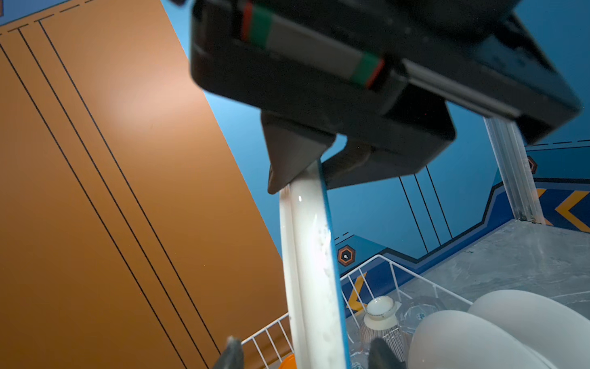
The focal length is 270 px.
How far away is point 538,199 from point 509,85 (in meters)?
0.788

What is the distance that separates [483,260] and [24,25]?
964 millimetres

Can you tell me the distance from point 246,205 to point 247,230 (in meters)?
0.050

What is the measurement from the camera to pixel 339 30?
0.169 feet

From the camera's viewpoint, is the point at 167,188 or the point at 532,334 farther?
the point at 167,188

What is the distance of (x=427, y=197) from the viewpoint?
0.637m

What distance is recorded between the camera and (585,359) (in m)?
0.178

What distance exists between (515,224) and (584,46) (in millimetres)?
345

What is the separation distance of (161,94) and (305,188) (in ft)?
1.760

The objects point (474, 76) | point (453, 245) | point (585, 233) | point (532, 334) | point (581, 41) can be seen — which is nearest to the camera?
point (474, 76)

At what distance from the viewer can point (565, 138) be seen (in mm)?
528

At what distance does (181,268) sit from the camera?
1.853ft

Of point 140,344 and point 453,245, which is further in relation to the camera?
point 453,245

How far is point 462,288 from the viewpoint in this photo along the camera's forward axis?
19.90 inches

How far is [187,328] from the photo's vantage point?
0.571m

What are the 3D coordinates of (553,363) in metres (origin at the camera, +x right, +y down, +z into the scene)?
(0.201, 0.130, 0.196)

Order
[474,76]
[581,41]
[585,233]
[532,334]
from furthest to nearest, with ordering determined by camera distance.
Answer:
1. [585,233]
2. [581,41]
3. [532,334]
4. [474,76]

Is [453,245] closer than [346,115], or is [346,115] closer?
[346,115]

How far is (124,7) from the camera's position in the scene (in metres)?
0.531

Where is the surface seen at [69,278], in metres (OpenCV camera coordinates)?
(-0.432, 0.170, 0.536)

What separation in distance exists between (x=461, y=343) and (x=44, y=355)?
28.59 inches

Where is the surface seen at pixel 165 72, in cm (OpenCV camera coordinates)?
(-24.7, -19.8, 54.5)

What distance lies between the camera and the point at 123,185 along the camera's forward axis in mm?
543
